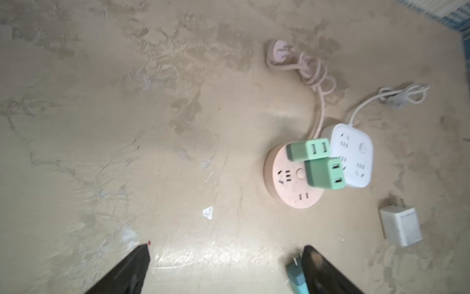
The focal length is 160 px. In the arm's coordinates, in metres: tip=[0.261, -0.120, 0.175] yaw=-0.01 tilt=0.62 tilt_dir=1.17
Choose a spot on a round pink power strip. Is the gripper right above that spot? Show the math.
Round pink power strip: at (289, 189)
Spot straight below the gripper: (196, 189)
Error right in the picture ~ 0.141 m
Error up in the picture ~ -0.002 m
Picture right, in the arm's axes = (cos(yaw), sin(yaw)) = (cos(-0.01), sin(-0.01)) = (1.000, -0.010)
Picture up, in the arm's axes = (-sin(yaw), cos(yaw)) = (0.010, 1.000)
Move = error right * picture right + error up * picture up = 0.141 * (1.000, -0.010) + (-0.002) * (0.010, 1.000) = (0.141, -0.003) m
Target = tip + move = (0.261, -0.120) + (0.141, -0.003) = (0.402, -0.123) m
Length of the move = sqrt(0.141**2 + (-0.003)**2) = 0.141 m
Lined up (within 0.02 m)? 0.141 >= 0.02, so no
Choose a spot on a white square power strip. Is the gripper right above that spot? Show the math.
White square power strip: at (351, 146)
Spot straight below the gripper: (196, 189)
Error right in the picture ~ 0.275 m
Error up in the picture ~ 0.063 m
Picture right, in the arm's axes = (cos(yaw), sin(yaw)) = (cos(-0.01), sin(-0.01)) = (1.000, -0.010)
Picture up, in the arm's axes = (-sin(yaw), cos(yaw)) = (0.010, 1.000)
Move = error right * picture right + error up * picture up = 0.275 * (1.000, -0.010) + 0.063 * (0.010, 1.000) = (0.276, 0.060) m
Target = tip + move = (0.261, -0.120) + (0.276, 0.060) = (0.537, -0.060) m
Length of the move = sqrt(0.276**2 + 0.060**2) = 0.282 m
Lined up (within 0.02 m)? 0.282 >= 0.02, so no
